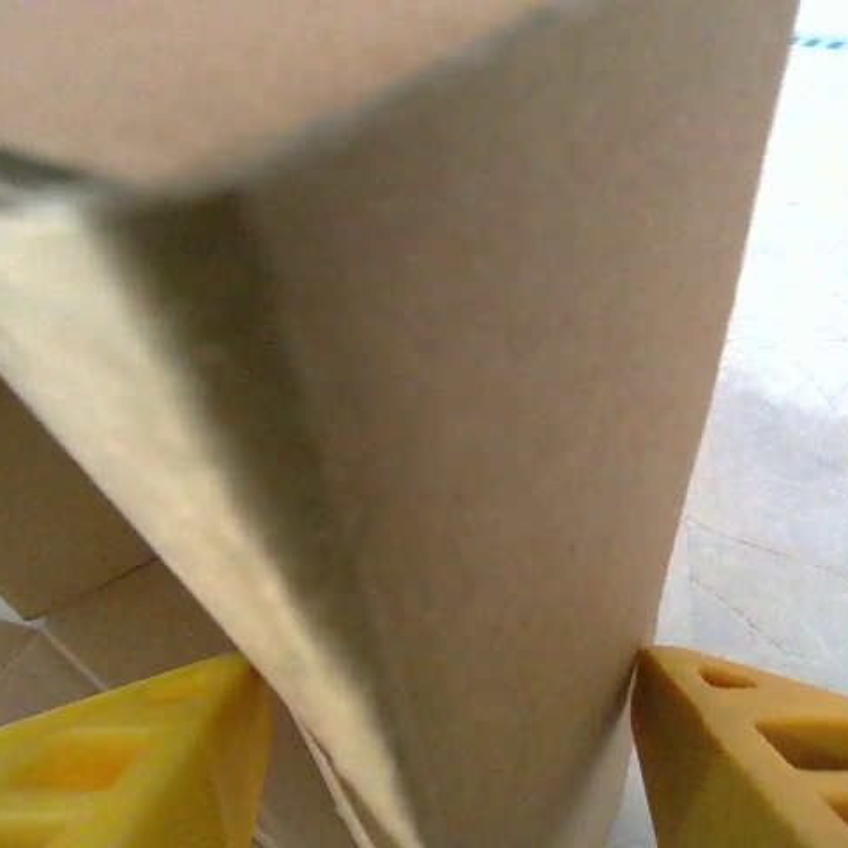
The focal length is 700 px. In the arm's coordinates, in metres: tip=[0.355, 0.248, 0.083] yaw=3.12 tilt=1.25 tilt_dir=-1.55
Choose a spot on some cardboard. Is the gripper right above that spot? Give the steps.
Cardboard: at (0, 493)
Where the gripper would land: (493, 833)
Error right in the image ≈ -0.110 m
Error up in the image ≈ 0.065 m
Image right, in the arm's axes = (cos(yaw), sin(yaw)) = (cos(3.12), sin(3.12)) = (-1.000, 0.022)
Image up, in the arm's axes = (-sin(yaw), cos(yaw)) = (-0.022, -1.000)
Move = error right × image right + error up × image up = -0.110 × (-1.000, 0.022) + 0.065 × (-0.022, -1.000) = (0.109, -0.067) m
Goal = tip + move = (0.355, 0.248) + (0.109, -0.067) = (0.464, 0.181) m
Length of the move = √(0.109² + (-0.067)²) = 0.128 m
Lined up (within 0.02 m)? 0.128 ≥ 0.02, so no
